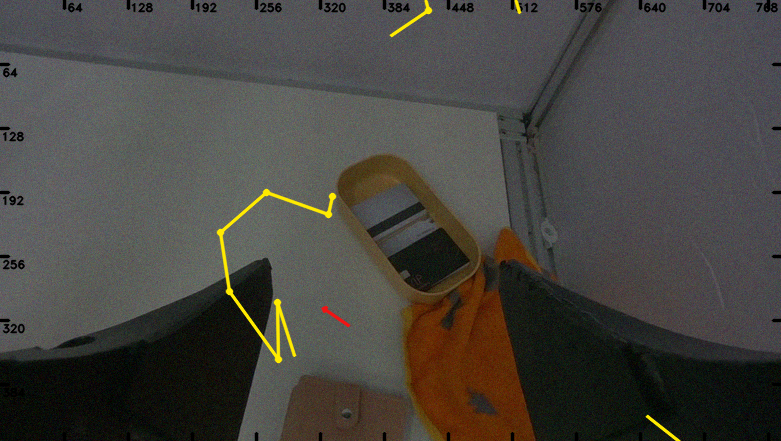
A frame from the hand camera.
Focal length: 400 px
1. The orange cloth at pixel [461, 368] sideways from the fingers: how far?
3 in right
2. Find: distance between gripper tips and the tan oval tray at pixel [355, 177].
14 in
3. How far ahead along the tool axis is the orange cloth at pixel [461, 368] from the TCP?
2 in
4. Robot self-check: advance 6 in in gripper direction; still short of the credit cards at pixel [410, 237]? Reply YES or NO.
YES
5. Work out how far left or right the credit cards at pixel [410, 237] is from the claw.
1 in right
